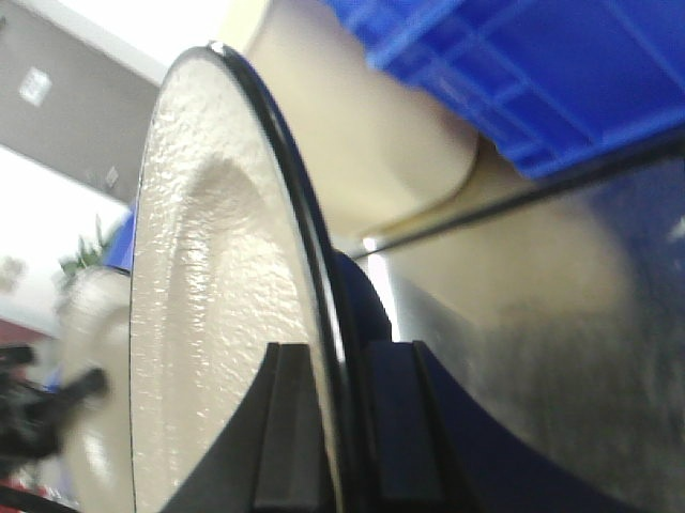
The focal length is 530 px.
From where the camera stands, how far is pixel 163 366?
0.235 m

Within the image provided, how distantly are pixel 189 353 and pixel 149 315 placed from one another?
2.9 centimetres

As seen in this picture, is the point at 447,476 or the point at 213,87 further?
the point at 213,87

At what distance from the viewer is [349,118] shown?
435 millimetres

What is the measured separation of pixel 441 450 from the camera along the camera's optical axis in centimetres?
8.1

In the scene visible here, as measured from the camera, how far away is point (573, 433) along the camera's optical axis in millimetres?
307

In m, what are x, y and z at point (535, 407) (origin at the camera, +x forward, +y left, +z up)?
(0.334, -0.121, -0.106)

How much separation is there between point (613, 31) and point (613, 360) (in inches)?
7.08

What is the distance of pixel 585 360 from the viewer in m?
0.317

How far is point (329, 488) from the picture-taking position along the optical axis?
0.077m

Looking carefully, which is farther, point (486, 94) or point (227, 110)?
point (486, 94)

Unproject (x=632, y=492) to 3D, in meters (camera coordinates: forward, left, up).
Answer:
(0.269, -0.146, -0.128)

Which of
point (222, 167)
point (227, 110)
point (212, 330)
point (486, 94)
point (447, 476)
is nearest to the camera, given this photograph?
point (447, 476)

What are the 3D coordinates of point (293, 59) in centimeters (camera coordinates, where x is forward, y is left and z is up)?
(38.4, 3.6, 13.1)

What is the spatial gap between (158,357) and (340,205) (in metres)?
0.322

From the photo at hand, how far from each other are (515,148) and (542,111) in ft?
0.178

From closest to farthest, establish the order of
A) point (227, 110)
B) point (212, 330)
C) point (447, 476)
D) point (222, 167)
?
1. point (447, 476)
2. point (227, 110)
3. point (222, 167)
4. point (212, 330)

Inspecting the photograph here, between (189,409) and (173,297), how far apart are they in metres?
0.048

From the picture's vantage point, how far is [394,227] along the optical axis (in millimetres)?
573

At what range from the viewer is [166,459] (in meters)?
0.223

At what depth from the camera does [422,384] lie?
9.6cm

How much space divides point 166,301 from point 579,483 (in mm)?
194

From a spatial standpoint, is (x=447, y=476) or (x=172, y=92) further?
(x=172, y=92)
